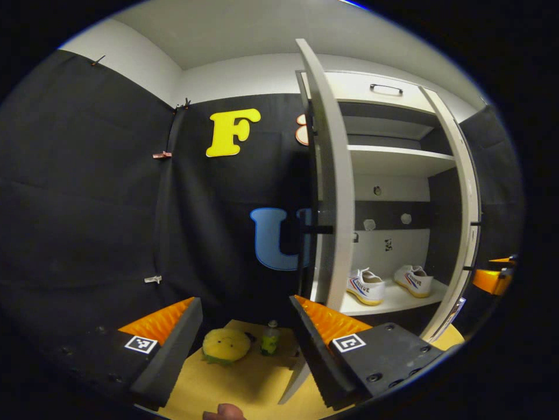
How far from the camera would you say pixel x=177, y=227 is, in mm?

836

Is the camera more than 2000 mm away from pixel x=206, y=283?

no

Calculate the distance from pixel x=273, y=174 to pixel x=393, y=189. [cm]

55.6

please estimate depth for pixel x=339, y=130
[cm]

16.6

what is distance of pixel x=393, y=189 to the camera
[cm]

63.3

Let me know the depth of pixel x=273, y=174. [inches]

34.9

